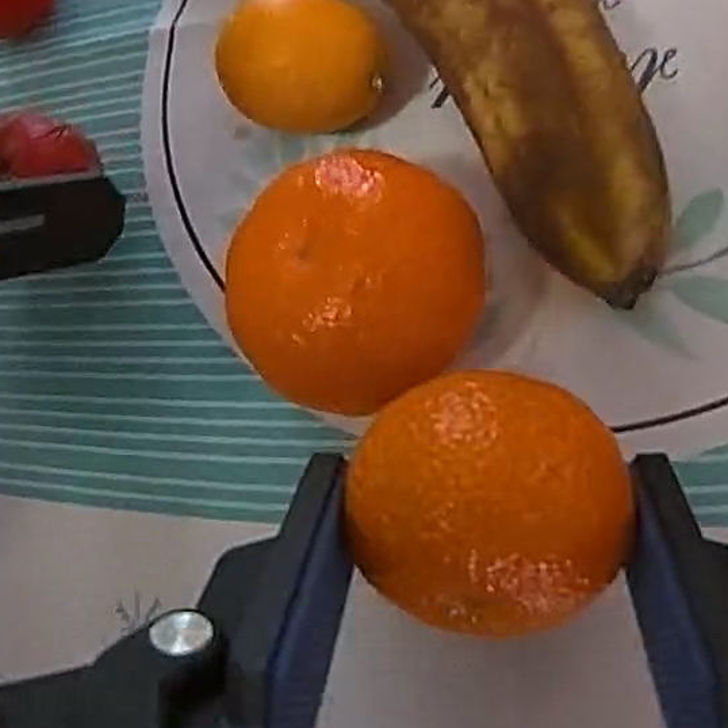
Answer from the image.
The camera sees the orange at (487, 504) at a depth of 0.099 m.
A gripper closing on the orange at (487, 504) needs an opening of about 0.038 m.
